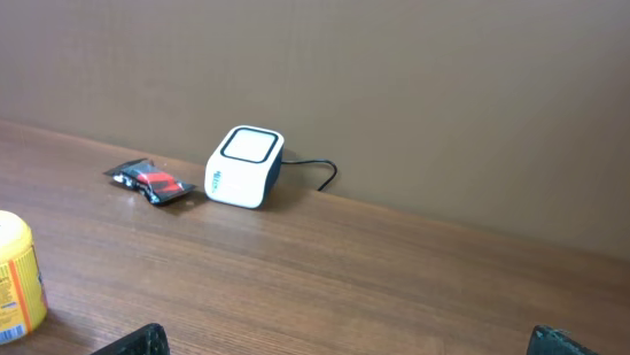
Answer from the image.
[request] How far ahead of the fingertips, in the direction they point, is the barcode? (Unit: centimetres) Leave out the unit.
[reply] 14.1
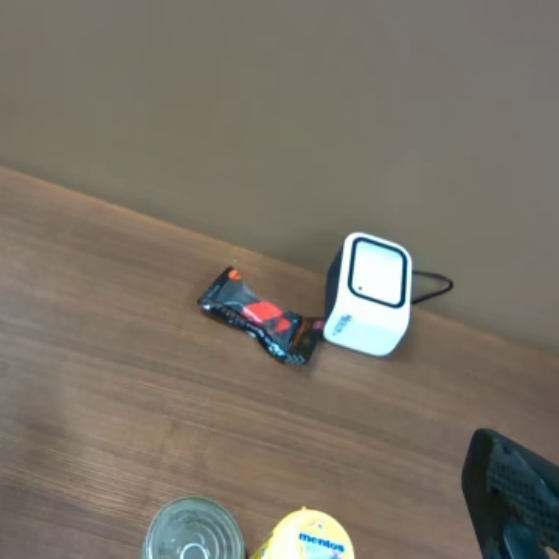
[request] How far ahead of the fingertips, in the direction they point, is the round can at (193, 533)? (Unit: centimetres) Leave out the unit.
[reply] 18.6
